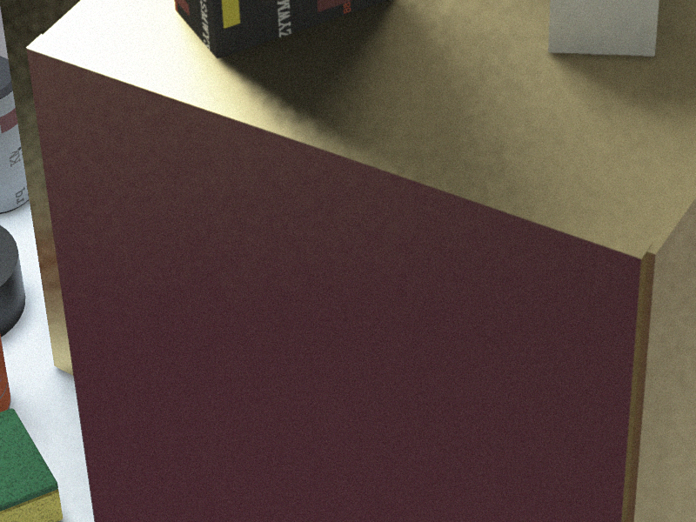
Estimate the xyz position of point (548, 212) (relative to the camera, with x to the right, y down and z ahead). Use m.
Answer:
(0.078, -0.019, 0.930)

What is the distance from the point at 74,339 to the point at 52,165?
0.11 meters

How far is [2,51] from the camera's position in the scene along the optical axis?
243.3 centimetres

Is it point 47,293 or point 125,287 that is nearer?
point 125,287

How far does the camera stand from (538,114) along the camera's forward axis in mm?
977

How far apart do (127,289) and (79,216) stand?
41mm

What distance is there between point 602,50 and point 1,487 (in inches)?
31.26

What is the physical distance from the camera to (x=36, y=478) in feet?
5.50

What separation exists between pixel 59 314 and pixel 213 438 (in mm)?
663

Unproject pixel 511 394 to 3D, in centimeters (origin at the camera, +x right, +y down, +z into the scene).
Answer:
(6.8, 5.6, 99.4)

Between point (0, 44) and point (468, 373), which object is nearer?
point (468, 373)

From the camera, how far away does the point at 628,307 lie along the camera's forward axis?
92.8 centimetres

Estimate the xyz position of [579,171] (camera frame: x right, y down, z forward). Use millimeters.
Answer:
(92, -36, 949)

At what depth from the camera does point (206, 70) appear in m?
1.00

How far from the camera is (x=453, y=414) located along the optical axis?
1.02 m

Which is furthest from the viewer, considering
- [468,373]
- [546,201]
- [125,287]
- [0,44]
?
[0,44]

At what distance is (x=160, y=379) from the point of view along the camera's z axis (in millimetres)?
1116

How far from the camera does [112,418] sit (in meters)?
1.16

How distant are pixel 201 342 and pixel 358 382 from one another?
8.3 cm

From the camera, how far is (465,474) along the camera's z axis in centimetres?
104.2

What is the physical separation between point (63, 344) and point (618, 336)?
2.977ft

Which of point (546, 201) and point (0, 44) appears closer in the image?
point (546, 201)

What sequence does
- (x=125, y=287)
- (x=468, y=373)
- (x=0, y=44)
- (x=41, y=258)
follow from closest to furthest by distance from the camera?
(x=468, y=373)
(x=125, y=287)
(x=41, y=258)
(x=0, y=44)
